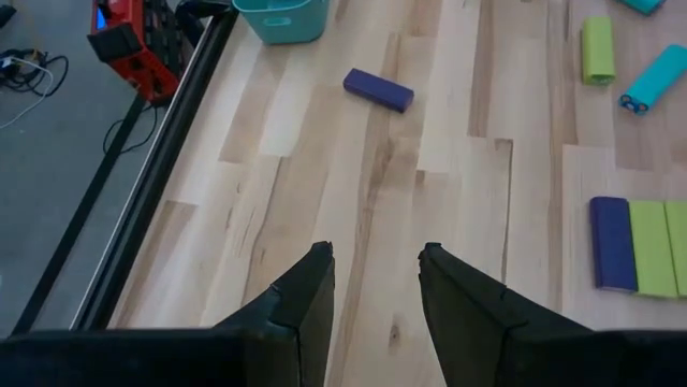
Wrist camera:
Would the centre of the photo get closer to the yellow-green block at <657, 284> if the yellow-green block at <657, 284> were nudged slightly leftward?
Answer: yes
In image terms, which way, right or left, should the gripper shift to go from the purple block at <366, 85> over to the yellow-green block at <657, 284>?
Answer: right
